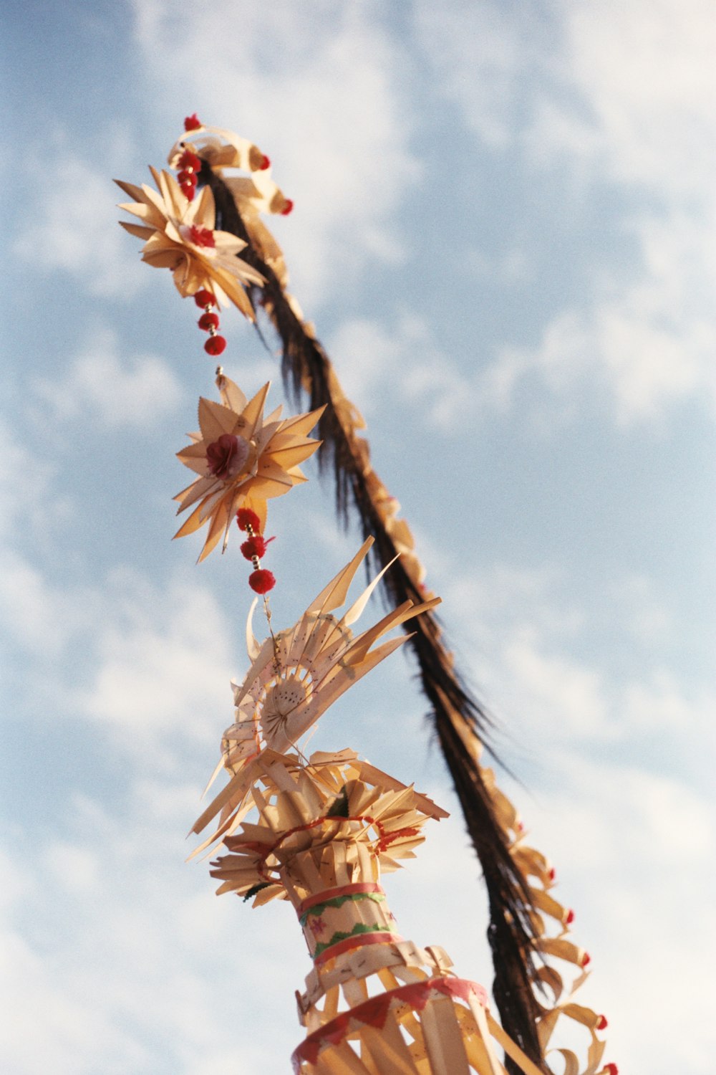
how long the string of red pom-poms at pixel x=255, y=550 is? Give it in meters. 0.143
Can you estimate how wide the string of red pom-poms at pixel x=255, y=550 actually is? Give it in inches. 2.3
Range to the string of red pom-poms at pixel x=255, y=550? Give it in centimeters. 278.7
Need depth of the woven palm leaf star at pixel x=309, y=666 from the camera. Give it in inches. 101.5
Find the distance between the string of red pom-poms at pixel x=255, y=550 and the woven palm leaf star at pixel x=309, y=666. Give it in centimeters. 28.9
